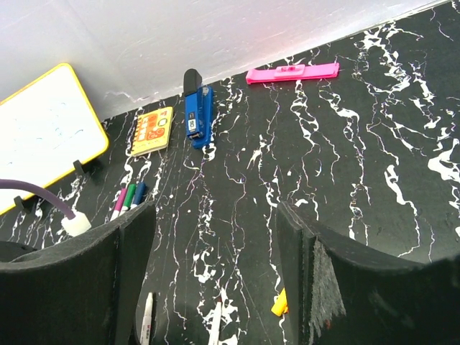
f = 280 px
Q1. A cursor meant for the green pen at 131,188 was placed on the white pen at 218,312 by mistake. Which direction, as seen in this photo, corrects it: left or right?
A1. Left

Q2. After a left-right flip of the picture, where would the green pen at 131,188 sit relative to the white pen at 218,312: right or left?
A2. Right

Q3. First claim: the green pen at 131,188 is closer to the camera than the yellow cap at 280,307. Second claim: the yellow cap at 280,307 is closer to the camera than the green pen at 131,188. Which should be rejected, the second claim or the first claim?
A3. The first claim

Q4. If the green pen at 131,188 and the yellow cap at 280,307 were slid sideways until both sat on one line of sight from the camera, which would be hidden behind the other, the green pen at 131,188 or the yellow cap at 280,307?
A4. The green pen

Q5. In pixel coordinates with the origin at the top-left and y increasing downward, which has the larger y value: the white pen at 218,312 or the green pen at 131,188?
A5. The white pen

